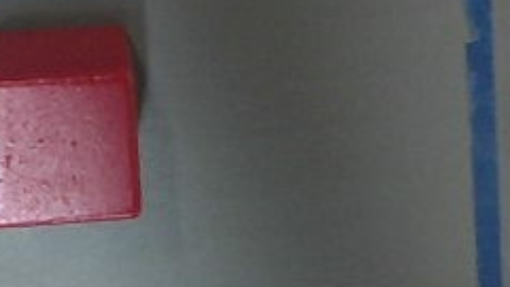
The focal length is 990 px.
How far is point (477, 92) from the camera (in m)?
0.349
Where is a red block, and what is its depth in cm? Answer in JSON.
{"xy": [54, 90], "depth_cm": 28.7}
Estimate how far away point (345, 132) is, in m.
0.351
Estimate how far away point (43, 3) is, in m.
0.331
